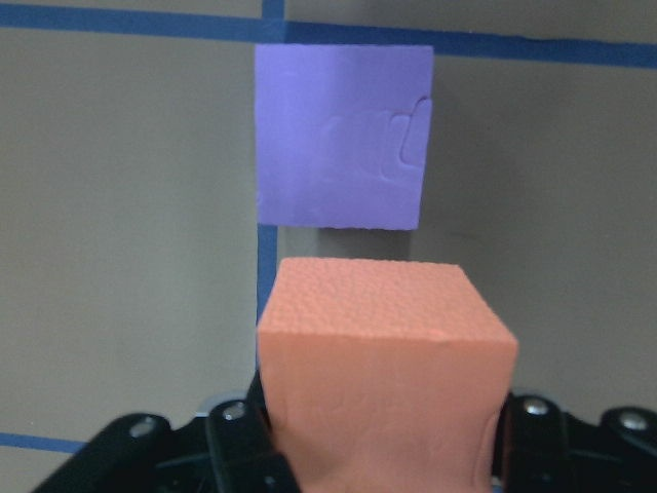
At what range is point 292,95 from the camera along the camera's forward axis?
0.16m

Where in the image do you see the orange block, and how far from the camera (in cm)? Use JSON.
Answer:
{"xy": [385, 374], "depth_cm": 10.6}

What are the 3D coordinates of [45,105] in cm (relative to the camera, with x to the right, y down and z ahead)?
(-14.0, -6.7, 23.0)

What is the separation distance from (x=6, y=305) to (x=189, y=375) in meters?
0.11

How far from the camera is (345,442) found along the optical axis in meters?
0.11

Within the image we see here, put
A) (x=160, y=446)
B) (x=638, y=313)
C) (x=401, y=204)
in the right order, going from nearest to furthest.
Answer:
1. (x=160, y=446)
2. (x=401, y=204)
3. (x=638, y=313)

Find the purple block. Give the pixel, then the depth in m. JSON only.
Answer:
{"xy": [344, 133], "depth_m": 0.163}

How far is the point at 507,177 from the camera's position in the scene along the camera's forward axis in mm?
227

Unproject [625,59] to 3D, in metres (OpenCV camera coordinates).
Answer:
(0.126, -0.081, 0.208)

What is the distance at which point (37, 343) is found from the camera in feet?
0.90

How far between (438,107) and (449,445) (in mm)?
154

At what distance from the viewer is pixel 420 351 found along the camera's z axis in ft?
0.34

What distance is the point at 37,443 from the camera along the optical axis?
297 millimetres

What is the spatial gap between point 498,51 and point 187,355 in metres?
0.22

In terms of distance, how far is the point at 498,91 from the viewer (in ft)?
0.71

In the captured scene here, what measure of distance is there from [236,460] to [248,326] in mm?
175

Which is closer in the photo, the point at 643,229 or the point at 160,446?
the point at 160,446

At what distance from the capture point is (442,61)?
0.21 metres

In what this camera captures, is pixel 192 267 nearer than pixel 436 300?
No
